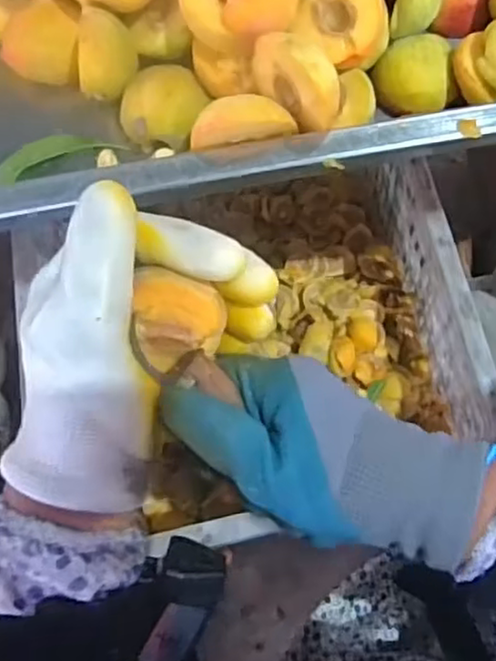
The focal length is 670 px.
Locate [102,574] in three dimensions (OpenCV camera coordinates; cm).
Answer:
(-5.8, 9.9, 30.3)

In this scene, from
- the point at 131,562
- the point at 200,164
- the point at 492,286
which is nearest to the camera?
the point at 131,562

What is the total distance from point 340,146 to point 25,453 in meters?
0.24

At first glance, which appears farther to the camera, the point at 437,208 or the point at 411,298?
the point at 411,298

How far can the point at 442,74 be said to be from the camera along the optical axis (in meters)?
0.42

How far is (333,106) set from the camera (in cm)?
38.9

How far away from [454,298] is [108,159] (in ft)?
0.96

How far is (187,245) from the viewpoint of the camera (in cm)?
29.7

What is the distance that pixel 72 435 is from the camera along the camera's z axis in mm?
293

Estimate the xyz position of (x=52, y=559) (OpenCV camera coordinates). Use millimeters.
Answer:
(-77, 90, 297)

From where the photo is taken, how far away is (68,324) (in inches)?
11.16

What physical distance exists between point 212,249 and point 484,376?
305 mm

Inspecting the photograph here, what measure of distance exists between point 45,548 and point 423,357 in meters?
0.46

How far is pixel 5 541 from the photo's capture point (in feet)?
0.97

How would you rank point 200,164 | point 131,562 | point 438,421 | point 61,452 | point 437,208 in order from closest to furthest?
point 61,452 < point 131,562 < point 200,164 < point 437,208 < point 438,421

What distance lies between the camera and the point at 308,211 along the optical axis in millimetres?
847

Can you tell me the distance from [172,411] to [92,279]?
0.242 feet

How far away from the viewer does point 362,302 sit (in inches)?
26.39

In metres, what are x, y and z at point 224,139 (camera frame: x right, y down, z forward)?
(-0.013, -0.116, 0.393)

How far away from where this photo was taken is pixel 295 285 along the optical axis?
2.292ft

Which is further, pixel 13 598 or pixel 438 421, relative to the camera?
pixel 438 421

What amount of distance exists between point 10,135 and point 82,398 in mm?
279

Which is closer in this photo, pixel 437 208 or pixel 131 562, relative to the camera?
pixel 131 562
